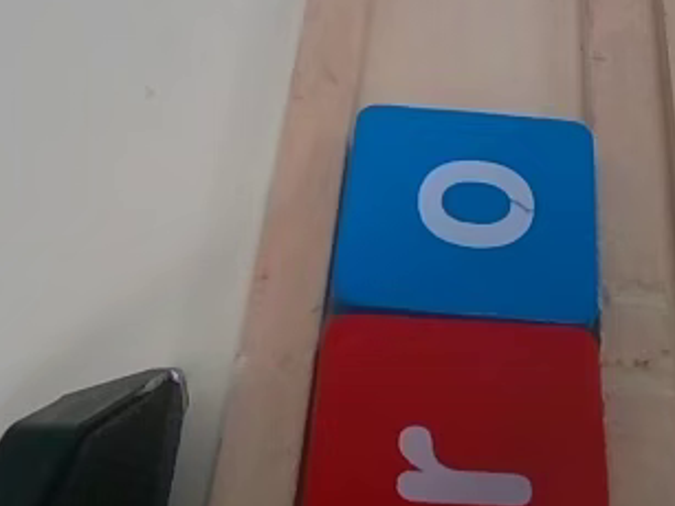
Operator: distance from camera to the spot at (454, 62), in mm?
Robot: It's about 132 mm away.
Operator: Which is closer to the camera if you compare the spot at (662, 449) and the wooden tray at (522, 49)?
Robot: Closer: the spot at (662, 449)
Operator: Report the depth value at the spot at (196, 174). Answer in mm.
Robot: Roughly 125 mm from the viewpoint.
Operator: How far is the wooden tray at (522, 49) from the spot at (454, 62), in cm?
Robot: Just about 1.1 cm.
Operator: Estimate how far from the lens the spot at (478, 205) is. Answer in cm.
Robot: That's 10.4 cm.
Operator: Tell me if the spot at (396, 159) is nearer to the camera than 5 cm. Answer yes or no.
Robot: No
